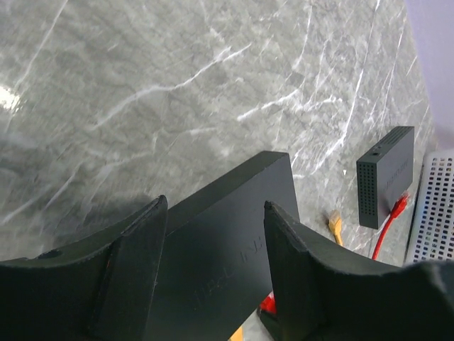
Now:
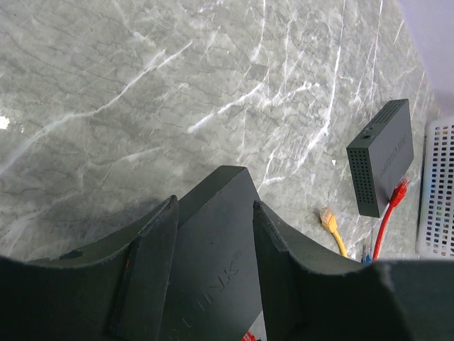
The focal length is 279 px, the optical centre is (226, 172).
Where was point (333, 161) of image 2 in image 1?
[344, 171]
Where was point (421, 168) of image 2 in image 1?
[415, 193]
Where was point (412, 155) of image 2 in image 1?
[411, 179]
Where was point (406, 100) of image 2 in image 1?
[412, 127]
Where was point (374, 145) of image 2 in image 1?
[381, 163]
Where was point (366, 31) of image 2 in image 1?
[385, 60]
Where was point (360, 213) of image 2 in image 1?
[360, 223]
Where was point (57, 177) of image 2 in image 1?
[138, 136]
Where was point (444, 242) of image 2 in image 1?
hidden
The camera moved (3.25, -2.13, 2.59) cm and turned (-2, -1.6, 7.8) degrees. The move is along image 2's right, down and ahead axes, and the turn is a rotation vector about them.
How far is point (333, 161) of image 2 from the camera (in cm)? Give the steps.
Match in image 1: (344, 171)
Lens distortion: small
Without the rotation = (344, 171) rotated by (2, 1.6, -7.8) degrees = (352, 144)
Parallax in x = 352 - 333 = 19 px
Pixels from centre = 352 - 226 = 126 px
Depth = (focal length × move right - pixels from centre × move ahead) / parallax = (279 × 3.25 - 126 × 2.59) / 19 = (906.75 - 326.34) / 19 = 580.41 / 19 = 30.5 cm
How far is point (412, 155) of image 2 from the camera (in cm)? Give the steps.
Match in image 1: (411, 179)
Lens distortion: small
Without the rotation = (411, 179) rotated by (2, 1.6, -7.8) degrees = (421, 143)
Parallax in y = 143 - 155 = -12 px
Pixels from centre = 143 - 172 = -29 px
Depth = (focal length × move down - pixels from centre × move ahead) / parallax = (279 × (-2.13) - (-29) × 2.59) / (-12) = (-594.27 - (-75.11)) / (-12) = -519.16 / (-12) = 43.3 cm
